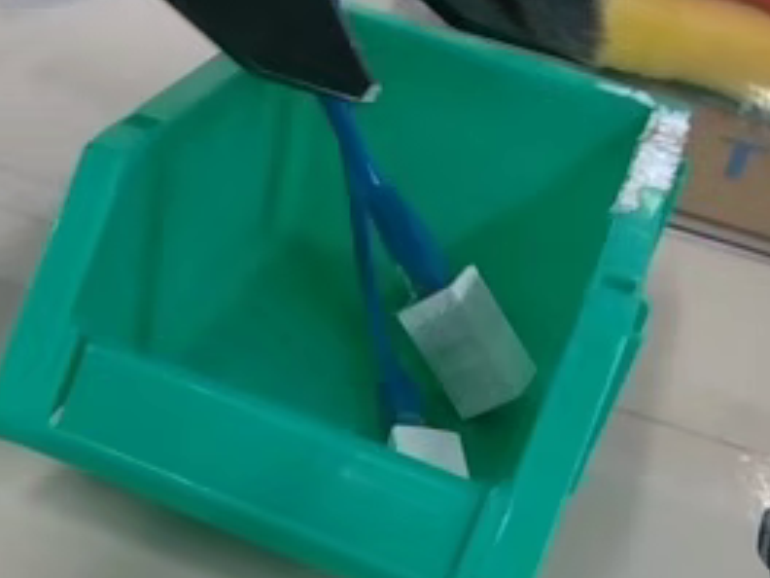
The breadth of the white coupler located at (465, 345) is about 2.3 centimetres.
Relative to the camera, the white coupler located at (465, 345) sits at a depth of 28.9 centimetres.
